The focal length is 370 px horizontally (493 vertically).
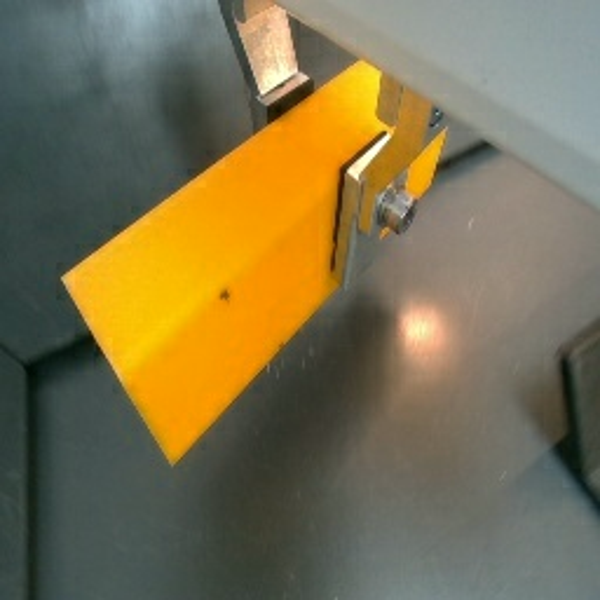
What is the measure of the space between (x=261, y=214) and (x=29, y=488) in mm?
136

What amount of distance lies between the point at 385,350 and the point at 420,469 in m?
0.047

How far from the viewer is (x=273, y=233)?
0.326 feet

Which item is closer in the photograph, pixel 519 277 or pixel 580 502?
pixel 580 502

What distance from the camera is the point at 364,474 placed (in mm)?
155

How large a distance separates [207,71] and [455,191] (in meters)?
0.166

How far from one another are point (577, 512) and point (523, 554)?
28mm

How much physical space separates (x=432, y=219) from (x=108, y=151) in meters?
0.188

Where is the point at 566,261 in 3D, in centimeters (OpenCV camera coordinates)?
(15.8, -1.8, 21.0)

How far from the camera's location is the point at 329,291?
137 mm

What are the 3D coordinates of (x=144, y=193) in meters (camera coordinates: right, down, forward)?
(-0.077, -0.043, 0.190)

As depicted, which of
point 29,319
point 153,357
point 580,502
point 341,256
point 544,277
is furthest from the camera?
point 544,277

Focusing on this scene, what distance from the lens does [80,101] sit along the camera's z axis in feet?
0.587

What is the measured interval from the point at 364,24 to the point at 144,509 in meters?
0.152

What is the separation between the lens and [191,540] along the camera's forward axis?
0.145 meters

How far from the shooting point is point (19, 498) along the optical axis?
0.477 feet

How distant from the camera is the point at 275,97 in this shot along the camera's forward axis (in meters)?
0.124

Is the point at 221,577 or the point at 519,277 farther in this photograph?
the point at 519,277

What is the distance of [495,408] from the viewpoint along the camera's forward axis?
0.549 ft

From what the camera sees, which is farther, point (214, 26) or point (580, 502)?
point (214, 26)

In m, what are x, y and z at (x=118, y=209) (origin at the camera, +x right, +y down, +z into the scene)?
(-0.089, -0.036, 0.187)

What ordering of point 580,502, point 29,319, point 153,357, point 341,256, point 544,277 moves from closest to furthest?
point 153,357
point 341,256
point 580,502
point 29,319
point 544,277

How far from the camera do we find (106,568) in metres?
0.140
